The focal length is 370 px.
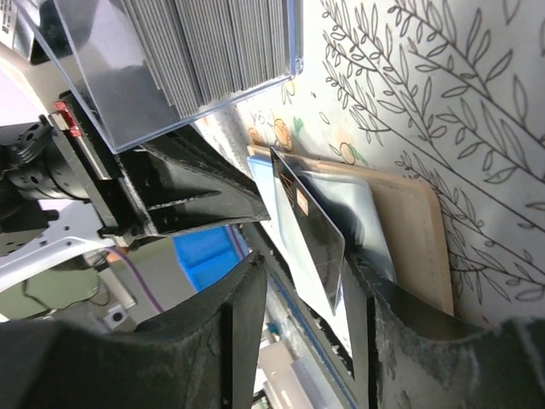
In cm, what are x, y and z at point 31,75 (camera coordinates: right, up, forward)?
(-12.4, 6.7, 20.2)

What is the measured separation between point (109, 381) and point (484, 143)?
0.220 ft

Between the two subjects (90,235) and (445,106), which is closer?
(445,106)

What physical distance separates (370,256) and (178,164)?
0.467 feet

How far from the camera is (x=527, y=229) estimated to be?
0.204 ft

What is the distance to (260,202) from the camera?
0.767ft

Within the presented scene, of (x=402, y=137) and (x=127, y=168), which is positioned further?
(x=127, y=168)

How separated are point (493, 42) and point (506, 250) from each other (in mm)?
40

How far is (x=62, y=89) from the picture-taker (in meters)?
0.214

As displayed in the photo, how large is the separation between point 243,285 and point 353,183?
4.6 cm

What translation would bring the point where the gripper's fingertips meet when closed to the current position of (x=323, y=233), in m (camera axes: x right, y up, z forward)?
(0.007, 0.008, -0.002)

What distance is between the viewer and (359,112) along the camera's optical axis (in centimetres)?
9.9

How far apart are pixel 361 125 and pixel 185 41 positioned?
5.1 cm

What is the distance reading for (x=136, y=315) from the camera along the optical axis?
993 mm

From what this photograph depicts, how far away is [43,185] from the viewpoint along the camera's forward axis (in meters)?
0.263

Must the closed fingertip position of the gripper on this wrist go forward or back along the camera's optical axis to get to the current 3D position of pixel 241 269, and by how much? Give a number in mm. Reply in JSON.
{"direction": "back", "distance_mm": 32}

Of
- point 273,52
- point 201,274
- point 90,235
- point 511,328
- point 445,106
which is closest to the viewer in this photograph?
point 511,328

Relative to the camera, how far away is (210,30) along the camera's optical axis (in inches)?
3.86

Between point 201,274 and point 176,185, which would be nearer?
point 176,185

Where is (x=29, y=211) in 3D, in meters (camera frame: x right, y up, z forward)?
(-0.189, -0.006, 0.305)

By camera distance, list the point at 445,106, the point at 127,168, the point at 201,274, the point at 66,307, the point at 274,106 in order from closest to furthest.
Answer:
the point at 445,106
the point at 274,106
the point at 127,168
the point at 201,274
the point at 66,307

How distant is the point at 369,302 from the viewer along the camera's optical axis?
0.089 m

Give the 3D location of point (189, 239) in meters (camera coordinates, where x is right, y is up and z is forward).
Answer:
(-0.183, -0.077, 0.841)

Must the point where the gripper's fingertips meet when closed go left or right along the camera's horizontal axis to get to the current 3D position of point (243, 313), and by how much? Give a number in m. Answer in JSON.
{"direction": "left", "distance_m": 0.021}

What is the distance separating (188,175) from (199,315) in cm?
16.5

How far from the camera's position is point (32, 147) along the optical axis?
0.814 feet

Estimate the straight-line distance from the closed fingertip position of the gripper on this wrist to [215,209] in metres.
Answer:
0.113
